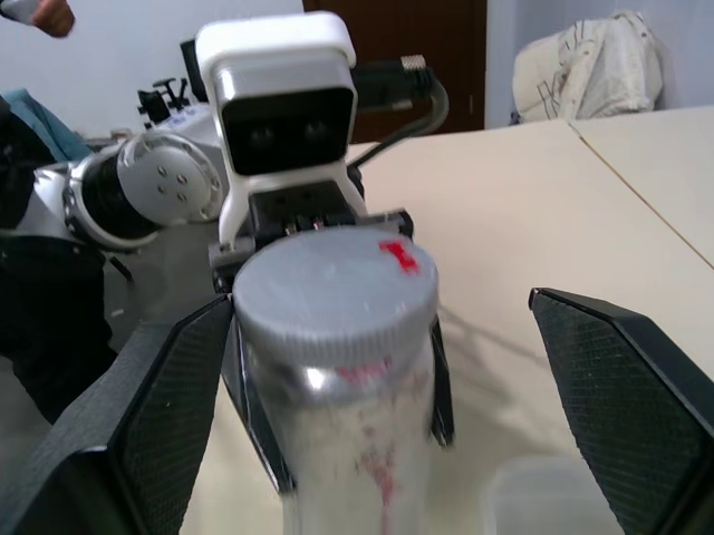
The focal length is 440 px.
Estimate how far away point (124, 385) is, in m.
0.062
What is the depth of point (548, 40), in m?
1.200
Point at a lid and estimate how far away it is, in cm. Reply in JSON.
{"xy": [336, 292], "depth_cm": 9.3}
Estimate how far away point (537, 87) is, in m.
1.231
